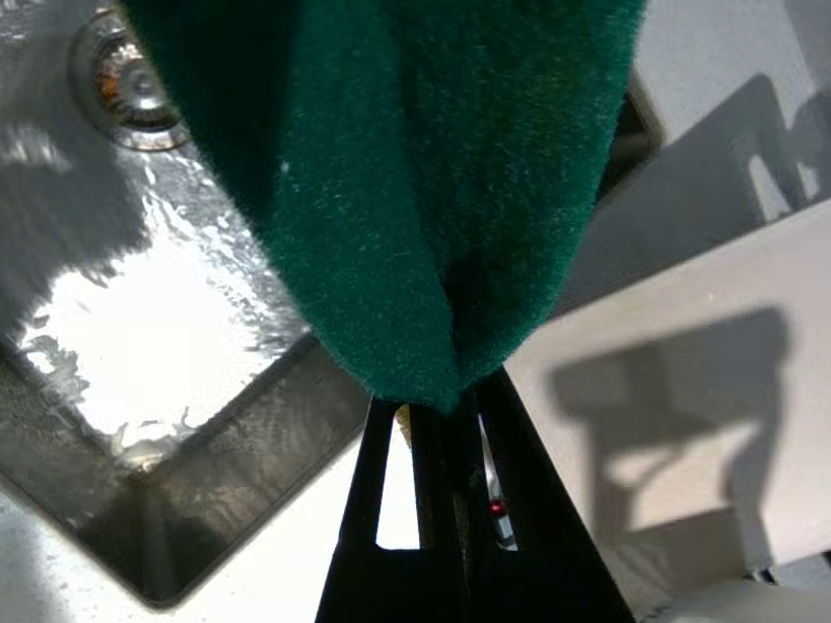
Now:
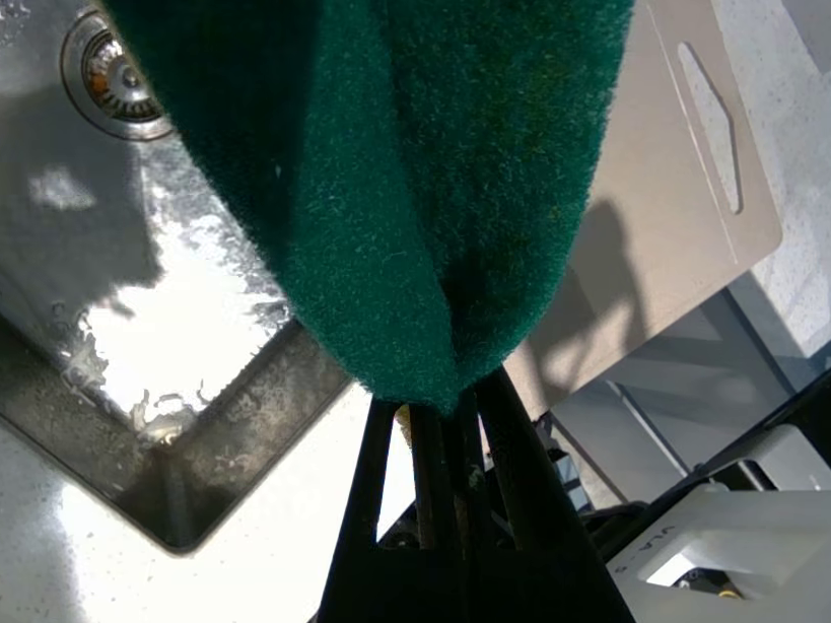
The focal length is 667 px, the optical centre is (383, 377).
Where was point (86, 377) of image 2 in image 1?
[65, 396]
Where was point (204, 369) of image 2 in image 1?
[190, 396]
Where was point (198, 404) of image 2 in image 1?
[181, 431]
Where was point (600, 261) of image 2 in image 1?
hidden
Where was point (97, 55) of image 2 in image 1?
[109, 56]
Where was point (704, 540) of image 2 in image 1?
out of view
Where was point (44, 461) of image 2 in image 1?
[20, 504]
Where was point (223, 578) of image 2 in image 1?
out of view
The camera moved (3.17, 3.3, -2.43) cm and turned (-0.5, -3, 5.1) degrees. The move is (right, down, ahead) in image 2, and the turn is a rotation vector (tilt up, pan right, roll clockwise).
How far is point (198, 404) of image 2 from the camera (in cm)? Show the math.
Same point in image 1: (181, 431)
Lens distortion: small
Without the rotation = (181, 431) rotated by (0.5, 3, -5.1) degrees = (224, 440)
Disparity in y = 440 - 404 = 36 px
Pixels from centre = 440 - 377 = 63 px
Depth = (focal length × move down - pixels from centre × move ahead) / disparity = (667 × 3.3 - 63 × (-2.43)) / 36 = (2201.1 - (-153.09)) / 36 = 2354.19 / 36 = 65.4 cm
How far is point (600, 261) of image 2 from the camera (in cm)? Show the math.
Same point in image 1: hidden, so can't triangulate
Depth ≈ 54.8 cm
